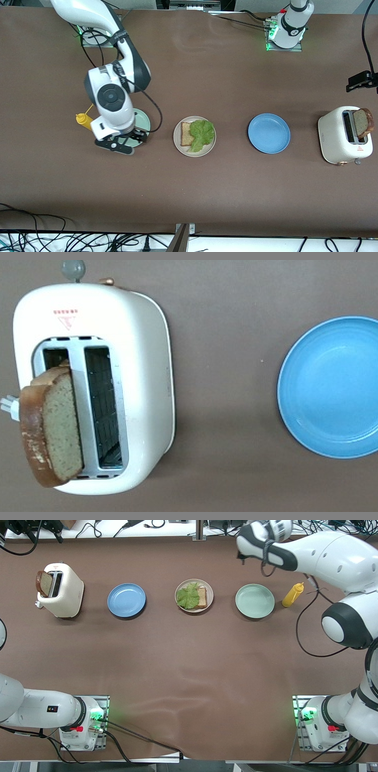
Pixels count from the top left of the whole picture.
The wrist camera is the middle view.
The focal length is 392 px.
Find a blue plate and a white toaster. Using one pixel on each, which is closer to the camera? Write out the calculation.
Blue plate: at (349, 386), depth ≈ 56.0 cm
White toaster: at (138, 371), depth ≈ 40.3 cm
Compare the depths: 40.3 < 56.0
Answer: white toaster
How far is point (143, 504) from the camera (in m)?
0.61
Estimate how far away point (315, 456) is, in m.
0.59
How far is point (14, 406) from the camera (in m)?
0.54
